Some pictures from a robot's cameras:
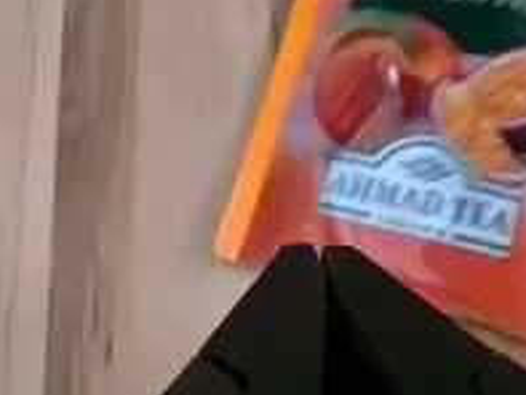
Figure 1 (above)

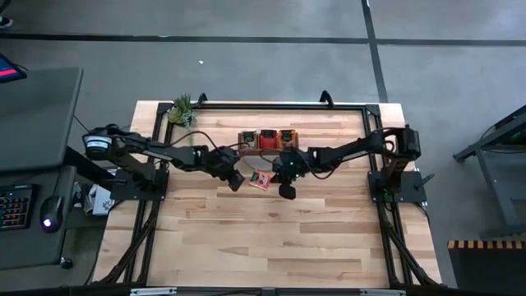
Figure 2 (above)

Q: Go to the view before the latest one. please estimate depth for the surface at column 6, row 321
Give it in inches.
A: 6.3 inches
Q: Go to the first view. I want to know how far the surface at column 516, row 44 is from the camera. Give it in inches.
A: 6.0 inches
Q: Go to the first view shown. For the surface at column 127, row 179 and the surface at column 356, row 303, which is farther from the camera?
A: the surface at column 127, row 179
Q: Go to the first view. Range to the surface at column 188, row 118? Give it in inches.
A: 6.5 inches
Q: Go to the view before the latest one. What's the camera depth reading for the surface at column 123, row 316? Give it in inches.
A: 6.1 inches
